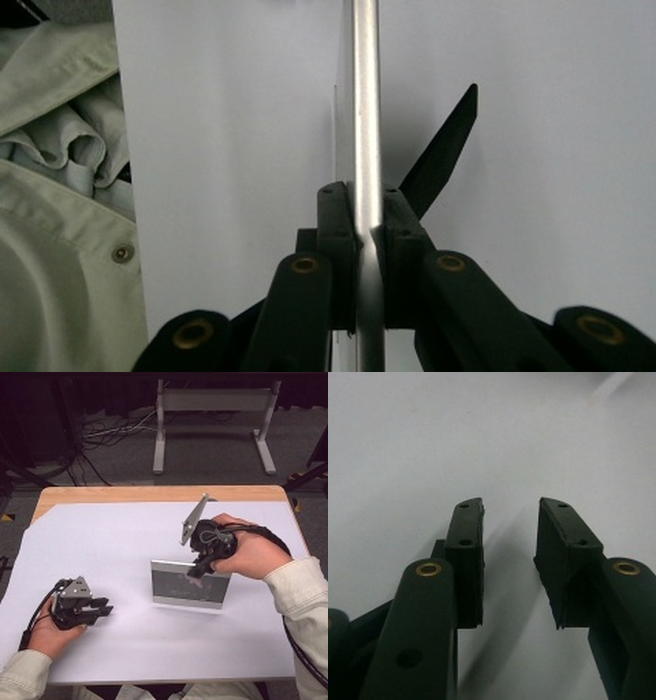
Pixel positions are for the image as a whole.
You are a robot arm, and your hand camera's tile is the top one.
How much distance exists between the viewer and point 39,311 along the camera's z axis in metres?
0.297

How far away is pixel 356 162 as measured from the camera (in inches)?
3.35

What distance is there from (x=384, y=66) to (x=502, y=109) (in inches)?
3.62

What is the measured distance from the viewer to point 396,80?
0.250 meters

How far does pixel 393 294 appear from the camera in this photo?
78mm

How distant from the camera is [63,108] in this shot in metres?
0.330

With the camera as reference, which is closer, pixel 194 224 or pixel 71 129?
pixel 194 224

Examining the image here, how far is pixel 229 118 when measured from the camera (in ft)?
0.835

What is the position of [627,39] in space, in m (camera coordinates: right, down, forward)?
(0.218, -0.106, 0.243)

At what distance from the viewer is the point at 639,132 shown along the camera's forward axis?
0.241 metres

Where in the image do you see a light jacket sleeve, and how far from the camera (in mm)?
(63, 156), 325 mm

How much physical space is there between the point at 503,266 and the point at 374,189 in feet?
0.671

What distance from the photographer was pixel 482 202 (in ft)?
0.801

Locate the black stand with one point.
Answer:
(443, 153)

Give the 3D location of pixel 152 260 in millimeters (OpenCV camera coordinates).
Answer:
(-132, 57, 253)

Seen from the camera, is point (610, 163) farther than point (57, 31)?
No

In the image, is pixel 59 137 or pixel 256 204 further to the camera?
pixel 59 137

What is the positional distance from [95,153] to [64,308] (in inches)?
5.97
